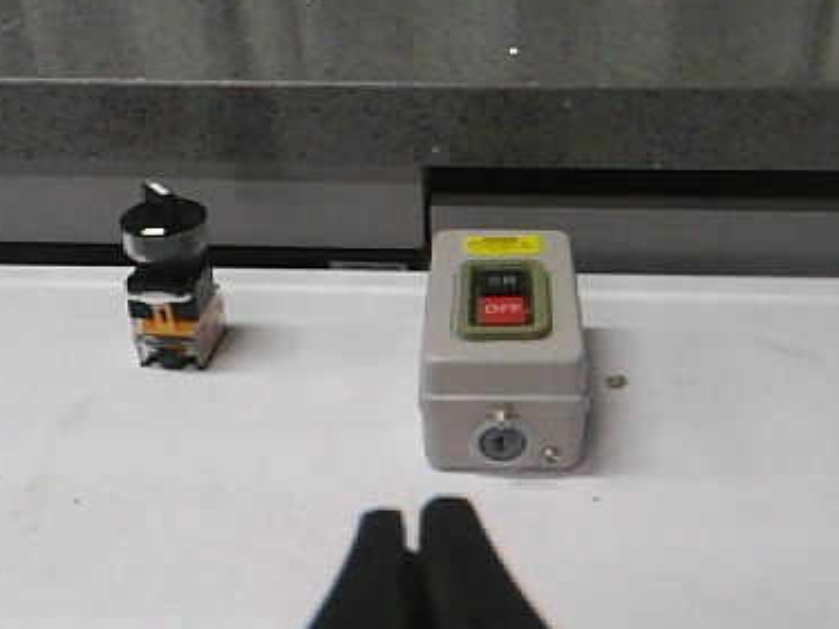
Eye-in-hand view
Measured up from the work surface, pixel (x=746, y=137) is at 7.3 centimeters.
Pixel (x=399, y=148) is 6.7 centimeters above the work surface.
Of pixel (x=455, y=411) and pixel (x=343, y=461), pixel (x=343, y=461) is lower.
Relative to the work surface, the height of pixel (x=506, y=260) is 5.2 centimeters.
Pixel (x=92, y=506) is 0.0 centimeters above the work surface.
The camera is 25.2 centimeters above the work surface.
